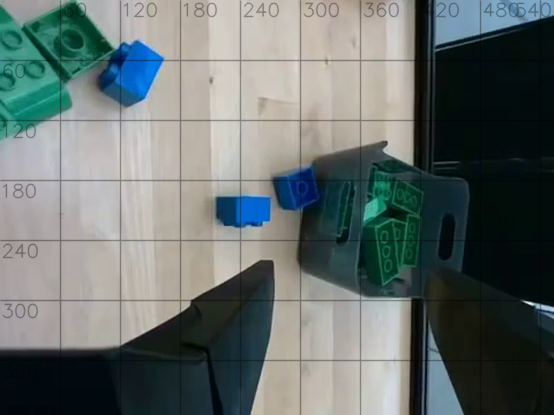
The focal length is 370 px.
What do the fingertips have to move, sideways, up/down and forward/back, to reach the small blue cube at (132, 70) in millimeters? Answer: left by 127 mm, up by 56 mm, forward by 150 mm
